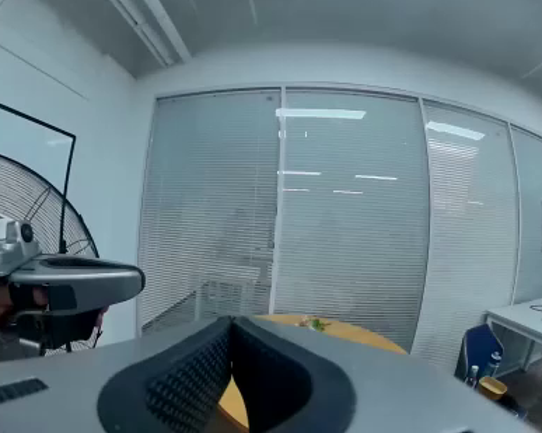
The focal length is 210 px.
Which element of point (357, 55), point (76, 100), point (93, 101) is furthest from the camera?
point (357, 55)

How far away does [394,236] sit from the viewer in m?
1.459

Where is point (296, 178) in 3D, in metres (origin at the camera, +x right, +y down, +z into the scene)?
(0.188, -0.275, 1.547)

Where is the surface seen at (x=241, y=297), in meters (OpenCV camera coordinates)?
(-0.205, 0.604, 1.503)

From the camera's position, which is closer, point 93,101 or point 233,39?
point 93,101

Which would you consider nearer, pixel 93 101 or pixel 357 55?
pixel 93 101

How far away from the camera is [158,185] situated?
1607 millimetres

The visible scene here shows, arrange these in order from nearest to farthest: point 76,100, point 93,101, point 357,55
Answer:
point 76,100 < point 93,101 < point 357,55

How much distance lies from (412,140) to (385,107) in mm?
334

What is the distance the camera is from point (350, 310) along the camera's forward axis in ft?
4.749

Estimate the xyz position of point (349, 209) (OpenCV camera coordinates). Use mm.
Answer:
(560, -47, 1503)

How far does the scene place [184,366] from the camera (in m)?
0.062

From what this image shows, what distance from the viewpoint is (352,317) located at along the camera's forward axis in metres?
1.442

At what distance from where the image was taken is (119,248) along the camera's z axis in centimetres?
155.6

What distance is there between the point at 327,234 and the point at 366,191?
42.4cm

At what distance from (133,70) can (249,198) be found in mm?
1868

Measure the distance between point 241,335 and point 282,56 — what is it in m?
2.094

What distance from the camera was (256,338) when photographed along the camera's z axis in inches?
3.39

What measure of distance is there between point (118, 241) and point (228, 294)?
1099 millimetres

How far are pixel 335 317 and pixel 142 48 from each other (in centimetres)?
317.5

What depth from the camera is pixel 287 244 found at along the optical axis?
4.973ft

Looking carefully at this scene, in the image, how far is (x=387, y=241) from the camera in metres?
1.461

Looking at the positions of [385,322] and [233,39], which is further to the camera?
[233,39]
